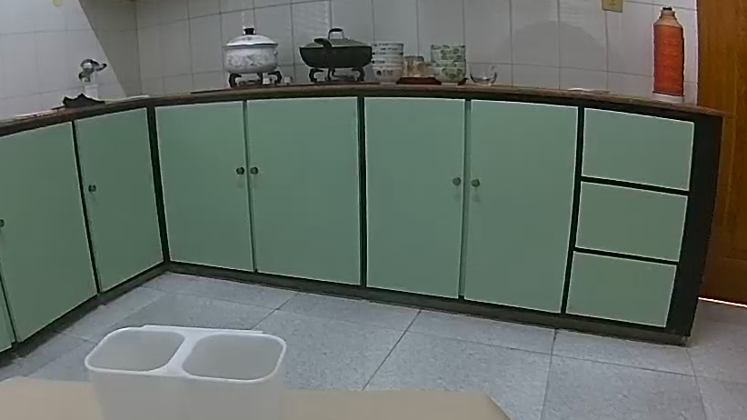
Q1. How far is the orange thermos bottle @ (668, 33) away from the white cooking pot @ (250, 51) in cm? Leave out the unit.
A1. 165.3

